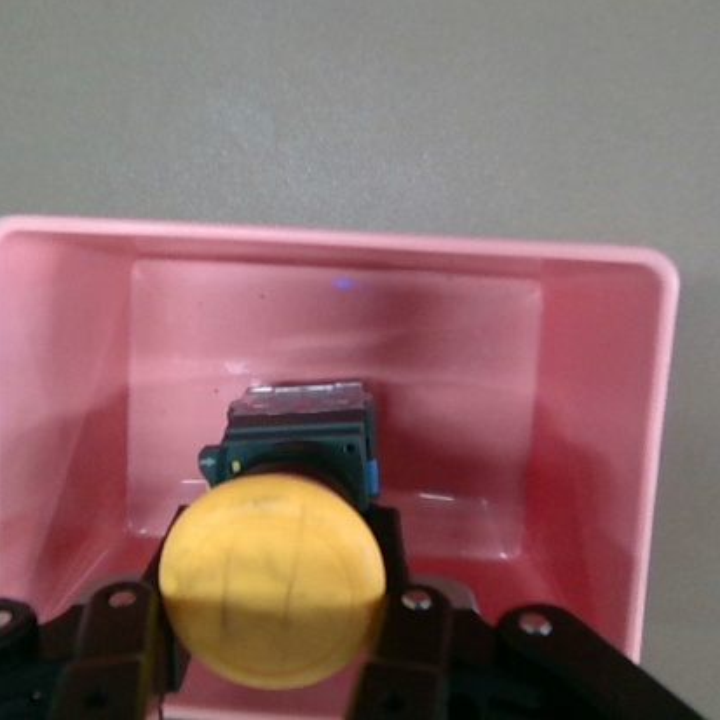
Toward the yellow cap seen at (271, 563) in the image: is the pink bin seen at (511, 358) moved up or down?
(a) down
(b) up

a

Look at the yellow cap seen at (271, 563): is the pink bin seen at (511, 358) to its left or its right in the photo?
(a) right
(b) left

a

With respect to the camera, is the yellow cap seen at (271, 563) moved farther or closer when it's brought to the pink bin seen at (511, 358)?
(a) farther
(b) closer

a

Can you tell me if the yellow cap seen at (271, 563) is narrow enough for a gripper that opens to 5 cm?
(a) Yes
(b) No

a

